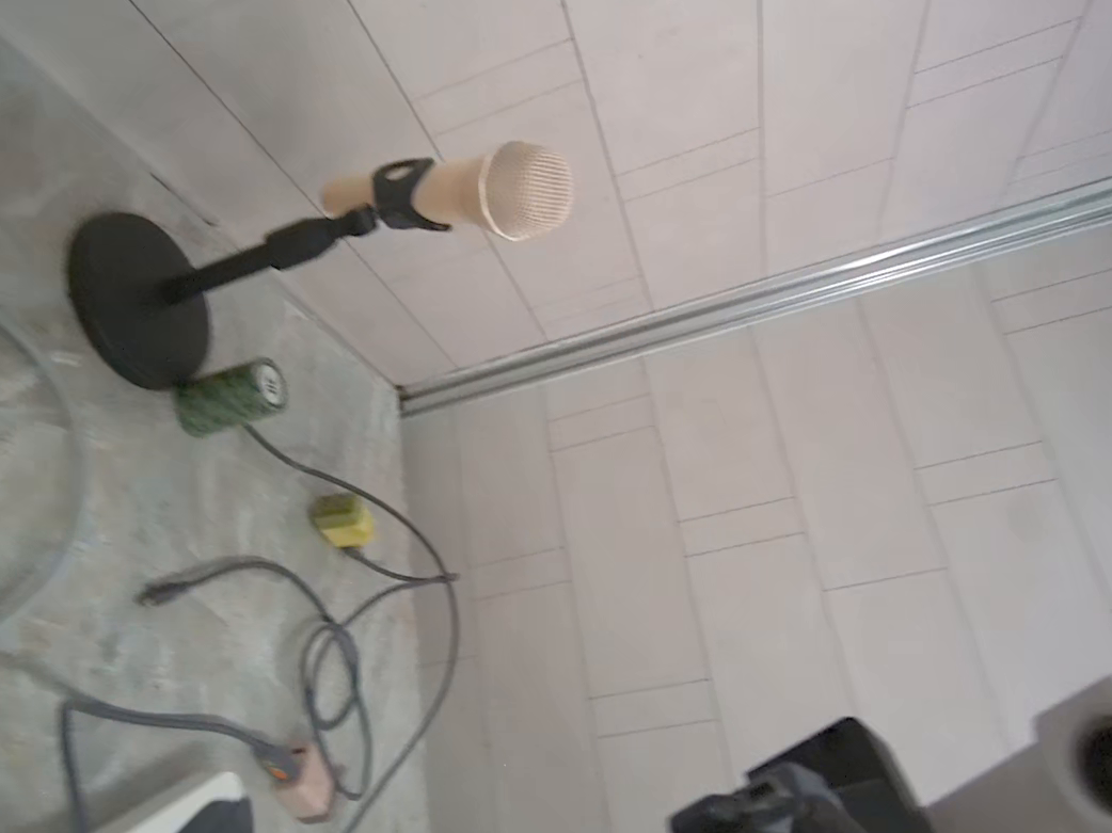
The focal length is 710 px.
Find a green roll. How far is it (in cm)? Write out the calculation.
Pixel: (243, 394)
Opposite edges: (177, 414), (283, 380)
Span in pixels = √((283 − 177)² + (414 − 380)²) = 111 px
Real span ≈ 7.5 cm
Depth = focal length × real span ÷ span in pixels = 710 × 7.5 ÷ 111 = 48.0 cm
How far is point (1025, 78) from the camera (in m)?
0.584
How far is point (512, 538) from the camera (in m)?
0.843
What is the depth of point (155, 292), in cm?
48.1
